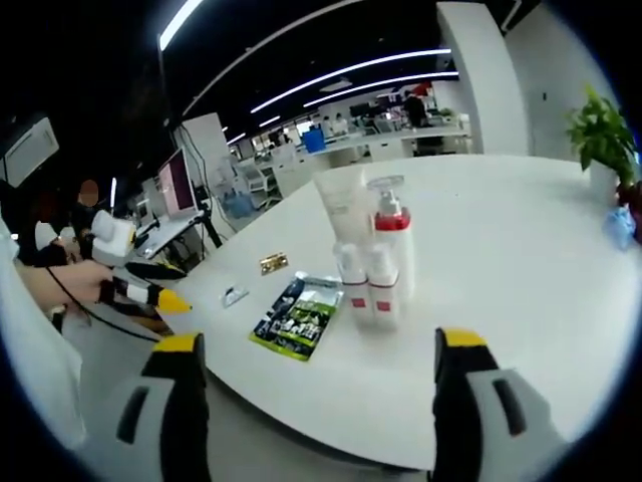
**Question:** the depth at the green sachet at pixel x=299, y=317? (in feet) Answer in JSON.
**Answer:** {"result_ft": 1.0}

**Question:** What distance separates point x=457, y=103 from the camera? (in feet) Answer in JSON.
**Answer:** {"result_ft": 12.1}

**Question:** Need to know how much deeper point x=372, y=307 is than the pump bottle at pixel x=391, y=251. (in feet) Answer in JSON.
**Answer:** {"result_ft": 0.1}

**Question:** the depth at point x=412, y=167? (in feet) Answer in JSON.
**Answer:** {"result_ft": 2.7}

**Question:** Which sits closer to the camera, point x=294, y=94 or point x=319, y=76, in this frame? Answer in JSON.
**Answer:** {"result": "point x=319, y=76"}

